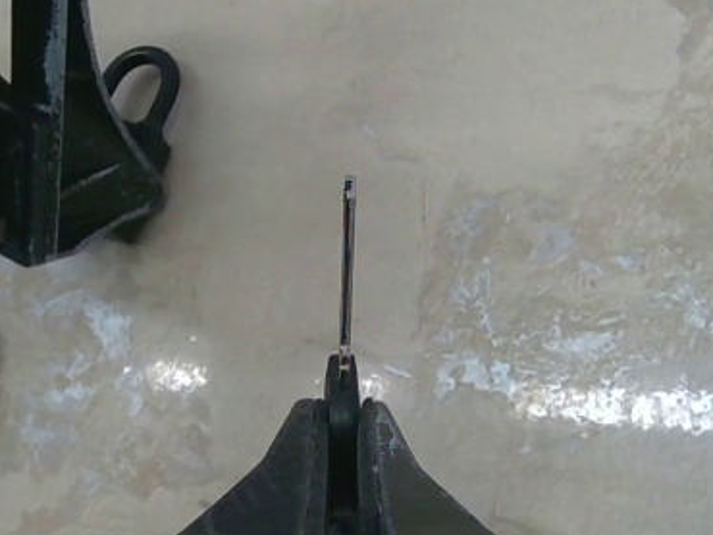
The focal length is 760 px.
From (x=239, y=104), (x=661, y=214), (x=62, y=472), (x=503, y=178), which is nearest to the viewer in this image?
(x=661, y=214)

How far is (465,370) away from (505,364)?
1.5cm

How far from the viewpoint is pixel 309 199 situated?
31.2 centimetres

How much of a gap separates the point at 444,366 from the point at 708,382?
0.287 ft

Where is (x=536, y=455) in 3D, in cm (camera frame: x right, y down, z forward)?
(6.1, 6.4, 25.3)

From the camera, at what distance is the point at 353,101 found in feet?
1.047

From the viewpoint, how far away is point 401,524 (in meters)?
0.084

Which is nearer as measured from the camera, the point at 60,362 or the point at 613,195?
the point at 613,195

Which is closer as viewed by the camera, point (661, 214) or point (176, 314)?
point (661, 214)

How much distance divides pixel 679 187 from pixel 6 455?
0.293 m

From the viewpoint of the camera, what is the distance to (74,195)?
0.906ft

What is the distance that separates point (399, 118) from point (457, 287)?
0.249 ft

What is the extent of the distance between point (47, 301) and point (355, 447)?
0.856 feet

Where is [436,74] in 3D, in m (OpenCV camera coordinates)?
(0.032, -0.077, 0.310)

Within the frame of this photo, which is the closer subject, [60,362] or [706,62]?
[706,62]

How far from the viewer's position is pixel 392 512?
0.087 metres

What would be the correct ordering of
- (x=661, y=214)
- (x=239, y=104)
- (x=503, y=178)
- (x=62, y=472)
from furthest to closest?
1. (x=239, y=104)
2. (x=62, y=472)
3. (x=503, y=178)
4. (x=661, y=214)

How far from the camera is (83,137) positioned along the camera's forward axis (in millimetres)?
273

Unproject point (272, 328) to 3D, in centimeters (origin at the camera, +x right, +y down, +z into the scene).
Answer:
(-3.3, 2.4, 30.0)

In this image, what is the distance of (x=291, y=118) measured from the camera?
0.327 m

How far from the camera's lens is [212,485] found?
288 mm

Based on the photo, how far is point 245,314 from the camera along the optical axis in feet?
1.003

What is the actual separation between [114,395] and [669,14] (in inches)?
10.38
